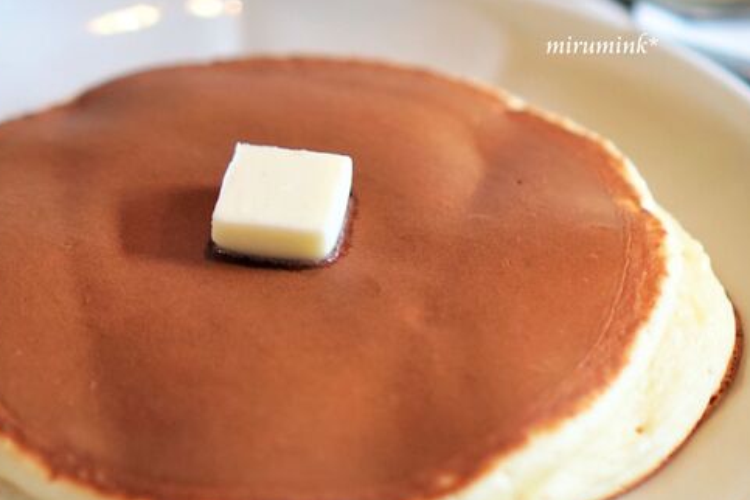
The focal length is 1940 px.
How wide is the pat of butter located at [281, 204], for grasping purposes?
I'd estimate 25 mm.
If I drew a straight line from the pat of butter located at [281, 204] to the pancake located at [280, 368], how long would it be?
It comes to 33 mm.
